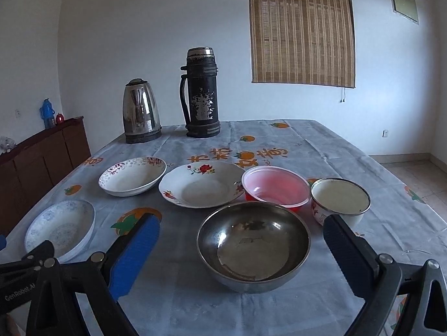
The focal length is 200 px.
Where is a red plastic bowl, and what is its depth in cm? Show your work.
Location: (276, 187)
Edge pixels: (241, 176), (310, 193)
Span in pixels = √((310 − 241)² + (193 − 176)²) = 71 px
Physical span ≈ 11.8 cm
Depth = focal length × physical span ÷ span in pixels = 200 × 11.8 ÷ 71 = 33.2 cm
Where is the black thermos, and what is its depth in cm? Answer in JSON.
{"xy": [201, 93], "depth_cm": 66.7}
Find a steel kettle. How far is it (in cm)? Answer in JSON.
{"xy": [140, 110], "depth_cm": 68.7}
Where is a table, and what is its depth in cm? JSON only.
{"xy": [384, 193], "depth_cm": 35.1}
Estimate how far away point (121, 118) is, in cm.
198.7
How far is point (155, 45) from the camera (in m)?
1.697
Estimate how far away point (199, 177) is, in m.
0.441
